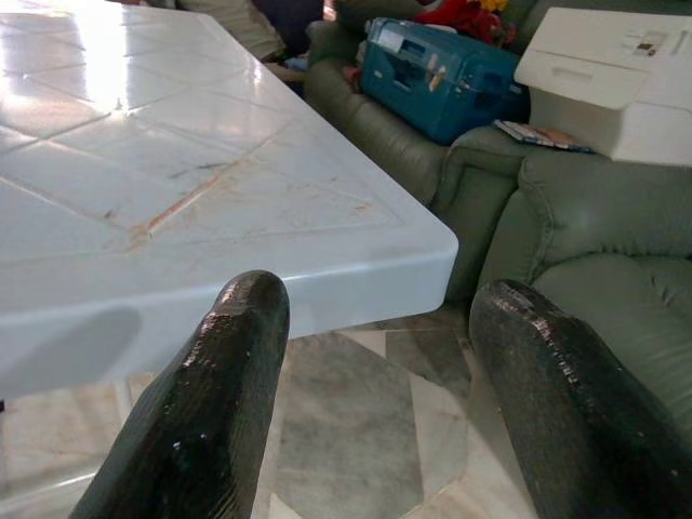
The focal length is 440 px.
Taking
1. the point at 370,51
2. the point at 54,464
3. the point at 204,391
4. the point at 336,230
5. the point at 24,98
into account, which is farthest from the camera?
the point at 370,51

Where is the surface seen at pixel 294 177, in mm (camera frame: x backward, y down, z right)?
(-303, -55, -40)

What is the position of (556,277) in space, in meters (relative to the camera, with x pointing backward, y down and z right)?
(-0.885, 0.037, 0.407)

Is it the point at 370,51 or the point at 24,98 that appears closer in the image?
the point at 24,98

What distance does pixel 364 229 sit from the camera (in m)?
0.257

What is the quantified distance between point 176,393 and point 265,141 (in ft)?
1.034

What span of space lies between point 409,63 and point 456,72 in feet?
0.752

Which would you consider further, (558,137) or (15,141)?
(558,137)

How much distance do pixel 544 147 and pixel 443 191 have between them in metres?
0.287

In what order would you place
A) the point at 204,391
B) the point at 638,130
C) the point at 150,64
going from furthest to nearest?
the point at 638,130 > the point at 150,64 > the point at 204,391

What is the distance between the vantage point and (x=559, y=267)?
890mm

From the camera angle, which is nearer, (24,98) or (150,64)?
(24,98)

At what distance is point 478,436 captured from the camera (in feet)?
3.394

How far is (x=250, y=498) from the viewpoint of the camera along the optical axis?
0.069 m

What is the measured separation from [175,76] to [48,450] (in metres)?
0.770

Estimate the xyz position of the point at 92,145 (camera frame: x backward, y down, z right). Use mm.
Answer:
(-303, -78, -180)

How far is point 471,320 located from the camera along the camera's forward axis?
10.9cm

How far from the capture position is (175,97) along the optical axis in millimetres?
414

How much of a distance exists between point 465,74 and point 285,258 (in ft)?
3.702

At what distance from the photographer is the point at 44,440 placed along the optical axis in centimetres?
84.6

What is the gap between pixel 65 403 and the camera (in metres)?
0.910

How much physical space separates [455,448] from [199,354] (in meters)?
1.051

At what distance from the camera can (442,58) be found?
1.233m
